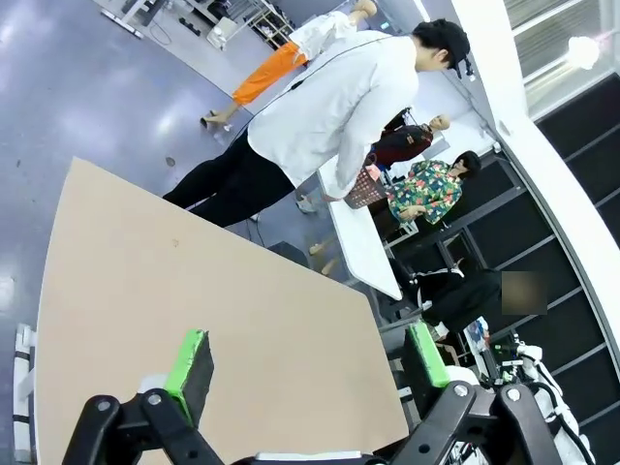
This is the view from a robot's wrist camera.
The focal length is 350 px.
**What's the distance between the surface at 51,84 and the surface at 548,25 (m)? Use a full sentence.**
The segment joining the surface at 51,84 and the surface at 548,25 has a length of 5.00 m.

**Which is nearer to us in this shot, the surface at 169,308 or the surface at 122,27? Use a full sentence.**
Of the surface at 169,308 and the surface at 122,27, the camera is closer to the surface at 169,308.

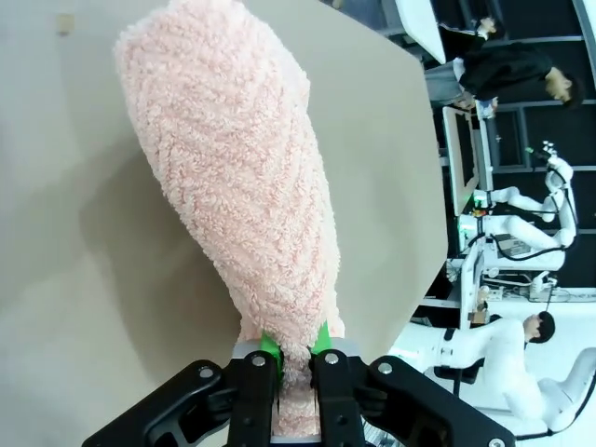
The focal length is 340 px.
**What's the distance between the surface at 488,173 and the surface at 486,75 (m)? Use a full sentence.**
The segment joining the surface at 488,173 and the surface at 486,75 has a length of 2.64 m.

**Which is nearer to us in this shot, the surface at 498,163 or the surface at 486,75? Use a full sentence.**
Of the surface at 498,163 and the surface at 486,75, the camera is closer to the surface at 486,75.

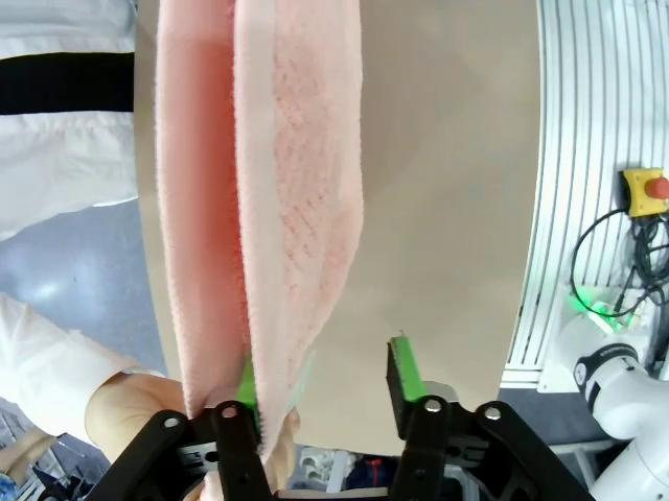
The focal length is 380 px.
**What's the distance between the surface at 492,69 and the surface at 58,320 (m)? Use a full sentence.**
The segment joining the surface at 492,69 and the surface at 58,320 has a length of 2.53 m.

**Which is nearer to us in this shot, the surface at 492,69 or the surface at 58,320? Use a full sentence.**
Of the surface at 492,69 and the surface at 58,320, the camera is closer to the surface at 492,69.

